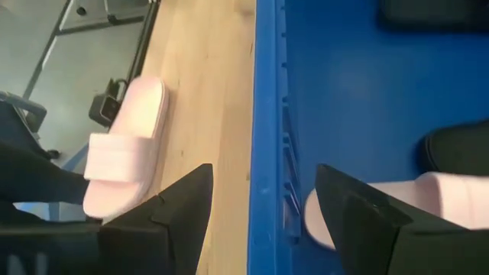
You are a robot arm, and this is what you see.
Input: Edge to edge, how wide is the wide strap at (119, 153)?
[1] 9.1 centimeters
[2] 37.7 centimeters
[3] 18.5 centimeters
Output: 1
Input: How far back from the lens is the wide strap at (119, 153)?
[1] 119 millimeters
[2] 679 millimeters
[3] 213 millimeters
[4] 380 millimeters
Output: 4
